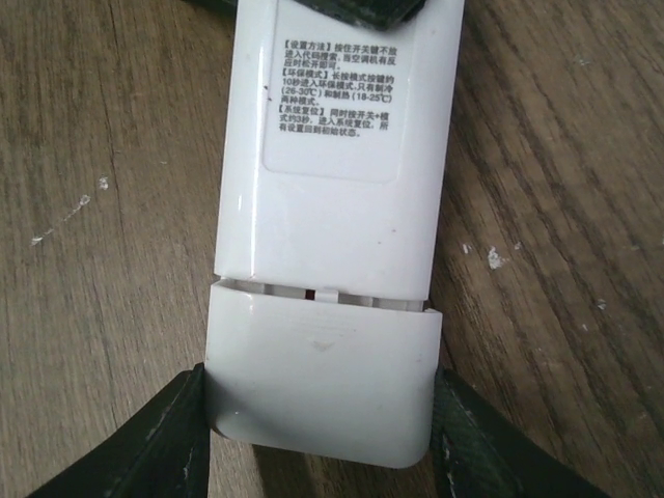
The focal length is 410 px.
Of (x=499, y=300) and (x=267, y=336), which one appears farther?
(x=499, y=300)

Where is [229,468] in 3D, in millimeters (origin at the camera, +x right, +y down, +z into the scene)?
(-28, 61, 111)

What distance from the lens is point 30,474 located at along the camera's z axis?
0.116 metres

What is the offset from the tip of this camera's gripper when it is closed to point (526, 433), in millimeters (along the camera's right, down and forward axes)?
(50, 14, 11)

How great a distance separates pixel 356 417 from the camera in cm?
8.9

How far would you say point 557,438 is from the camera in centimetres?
10.5

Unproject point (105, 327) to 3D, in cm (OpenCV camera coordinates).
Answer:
(-6.9, 2.4, 12.4)

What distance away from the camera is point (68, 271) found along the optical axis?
12.9 cm

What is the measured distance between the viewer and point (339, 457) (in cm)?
9.0

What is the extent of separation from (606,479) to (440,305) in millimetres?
59

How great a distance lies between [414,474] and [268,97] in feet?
0.337

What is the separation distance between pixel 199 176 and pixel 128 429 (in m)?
0.085

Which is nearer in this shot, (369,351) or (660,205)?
(369,351)

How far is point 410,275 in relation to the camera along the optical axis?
0.091 metres

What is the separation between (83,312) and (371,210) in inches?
3.84

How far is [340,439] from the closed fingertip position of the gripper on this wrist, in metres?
0.010

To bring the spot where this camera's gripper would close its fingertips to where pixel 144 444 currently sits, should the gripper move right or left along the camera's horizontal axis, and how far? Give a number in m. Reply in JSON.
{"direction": "left", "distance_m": 0.030}

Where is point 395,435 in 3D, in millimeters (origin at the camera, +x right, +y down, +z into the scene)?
(14, 41, 89)

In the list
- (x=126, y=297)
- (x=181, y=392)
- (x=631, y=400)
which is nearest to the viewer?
(x=181, y=392)

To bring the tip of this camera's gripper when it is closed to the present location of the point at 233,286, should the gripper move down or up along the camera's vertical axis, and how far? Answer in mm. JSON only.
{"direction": "up", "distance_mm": 25}

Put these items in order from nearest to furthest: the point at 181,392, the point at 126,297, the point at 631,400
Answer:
the point at 181,392, the point at 631,400, the point at 126,297

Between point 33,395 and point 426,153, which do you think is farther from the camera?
point 33,395

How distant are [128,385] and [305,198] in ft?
0.262

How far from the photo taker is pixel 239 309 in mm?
91

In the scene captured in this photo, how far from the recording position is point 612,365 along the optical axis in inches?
4.22

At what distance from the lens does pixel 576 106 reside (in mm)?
124

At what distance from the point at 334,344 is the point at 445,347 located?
1.57 inches
